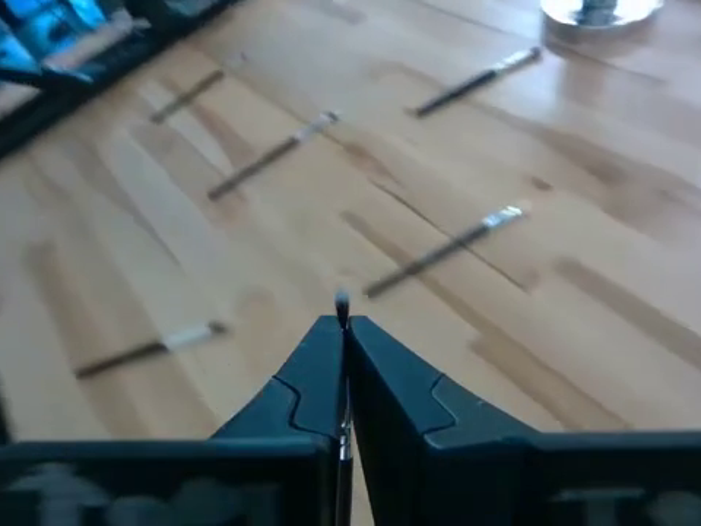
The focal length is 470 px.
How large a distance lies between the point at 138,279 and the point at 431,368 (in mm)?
398

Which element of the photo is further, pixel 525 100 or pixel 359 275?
pixel 525 100

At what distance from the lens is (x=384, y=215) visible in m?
0.40

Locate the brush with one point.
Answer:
(341, 304)

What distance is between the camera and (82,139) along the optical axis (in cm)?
55.7

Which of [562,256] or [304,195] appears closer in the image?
[562,256]

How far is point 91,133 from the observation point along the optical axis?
1.840 ft

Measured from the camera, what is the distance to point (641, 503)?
0.04m

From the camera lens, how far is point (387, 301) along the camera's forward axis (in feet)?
1.19

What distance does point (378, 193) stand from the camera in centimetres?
41.9

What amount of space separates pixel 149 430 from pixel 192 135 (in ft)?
1.05

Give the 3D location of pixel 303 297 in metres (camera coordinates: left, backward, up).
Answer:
(0.039, -0.377, -0.027)

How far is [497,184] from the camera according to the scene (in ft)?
1.31

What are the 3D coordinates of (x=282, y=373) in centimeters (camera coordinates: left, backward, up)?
(1.1, -7.6, -1.8)

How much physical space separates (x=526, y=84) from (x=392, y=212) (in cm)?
18.5

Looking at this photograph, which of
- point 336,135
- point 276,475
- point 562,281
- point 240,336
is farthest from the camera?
point 336,135

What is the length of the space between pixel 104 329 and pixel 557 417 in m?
0.35

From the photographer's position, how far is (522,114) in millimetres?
436
